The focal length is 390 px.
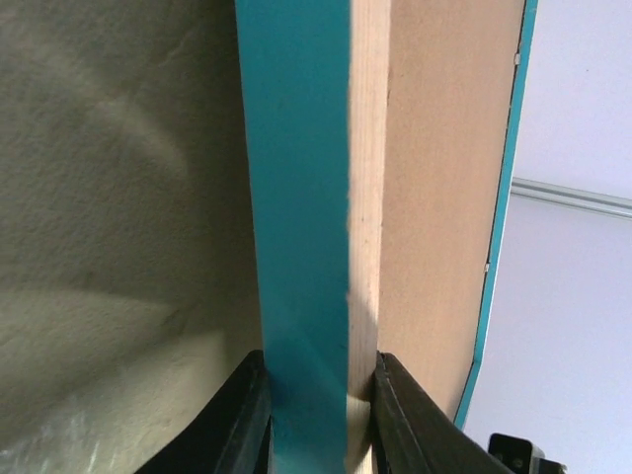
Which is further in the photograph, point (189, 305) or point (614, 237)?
point (614, 237)

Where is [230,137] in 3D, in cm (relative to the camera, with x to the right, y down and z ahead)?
(-2.1, -2.4, 9.2)

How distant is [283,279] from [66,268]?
36 millimetres

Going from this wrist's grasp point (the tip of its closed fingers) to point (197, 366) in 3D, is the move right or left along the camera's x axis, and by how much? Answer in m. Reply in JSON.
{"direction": "left", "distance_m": 0.034}

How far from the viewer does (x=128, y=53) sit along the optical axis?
0.064m

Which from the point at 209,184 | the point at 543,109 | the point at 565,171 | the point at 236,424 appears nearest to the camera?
the point at 236,424

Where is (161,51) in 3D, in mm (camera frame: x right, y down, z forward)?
(-28, -34, 69)

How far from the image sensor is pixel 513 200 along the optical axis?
817 mm

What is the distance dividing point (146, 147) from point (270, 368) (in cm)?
4.8

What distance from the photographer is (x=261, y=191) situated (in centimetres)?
6.4

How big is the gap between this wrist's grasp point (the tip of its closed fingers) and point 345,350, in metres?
0.033

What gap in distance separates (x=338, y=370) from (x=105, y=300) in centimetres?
4.6

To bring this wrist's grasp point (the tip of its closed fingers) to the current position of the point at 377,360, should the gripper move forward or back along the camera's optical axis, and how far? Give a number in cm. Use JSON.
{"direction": "back", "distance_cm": 1.7}

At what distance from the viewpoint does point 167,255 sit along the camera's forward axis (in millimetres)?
84

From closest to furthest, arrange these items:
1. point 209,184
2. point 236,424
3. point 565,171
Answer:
point 236,424
point 209,184
point 565,171

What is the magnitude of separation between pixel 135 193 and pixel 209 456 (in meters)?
0.048

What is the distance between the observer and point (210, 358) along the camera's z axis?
0.109 metres

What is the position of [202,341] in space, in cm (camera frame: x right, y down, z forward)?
(-3.1, 2.8, 10.3)

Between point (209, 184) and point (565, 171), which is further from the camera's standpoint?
point (565, 171)

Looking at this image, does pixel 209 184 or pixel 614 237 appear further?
pixel 614 237

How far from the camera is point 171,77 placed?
7.2 centimetres

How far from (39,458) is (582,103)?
0.676 metres

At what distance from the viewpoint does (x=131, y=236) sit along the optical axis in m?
0.074

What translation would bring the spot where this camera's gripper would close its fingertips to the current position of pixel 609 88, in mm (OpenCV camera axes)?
(381, -230, 404)

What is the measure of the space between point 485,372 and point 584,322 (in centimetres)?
20.5

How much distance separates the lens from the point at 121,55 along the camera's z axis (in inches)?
2.47

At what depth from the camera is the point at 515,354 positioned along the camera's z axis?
736mm
